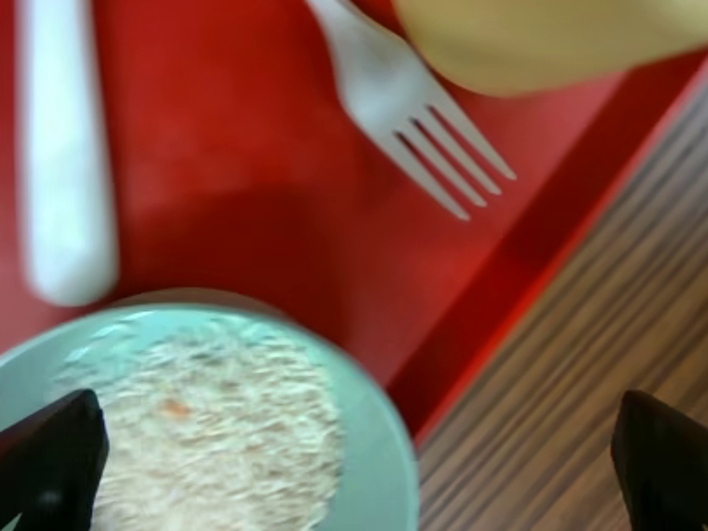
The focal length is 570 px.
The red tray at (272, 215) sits 9 cm from the gripper's fingertips.
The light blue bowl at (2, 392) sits 10 cm from the gripper's fingertips.
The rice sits 9 cm from the gripper's fingertips.
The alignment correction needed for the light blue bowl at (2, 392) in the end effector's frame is 9 cm left and 3 cm down.
